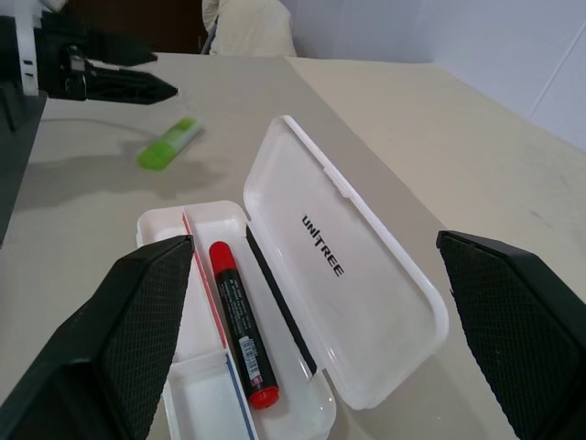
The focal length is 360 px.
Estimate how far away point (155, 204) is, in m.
0.32
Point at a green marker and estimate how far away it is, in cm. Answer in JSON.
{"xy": [159, 153], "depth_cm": 37.5}
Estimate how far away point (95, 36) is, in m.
0.27
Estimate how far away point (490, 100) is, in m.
0.71
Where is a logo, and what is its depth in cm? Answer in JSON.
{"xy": [316, 234], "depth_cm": 23.3}
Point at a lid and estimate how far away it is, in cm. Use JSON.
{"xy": [371, 316], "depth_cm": 19.1}
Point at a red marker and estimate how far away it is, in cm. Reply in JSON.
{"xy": [259, 382], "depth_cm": 20.1}
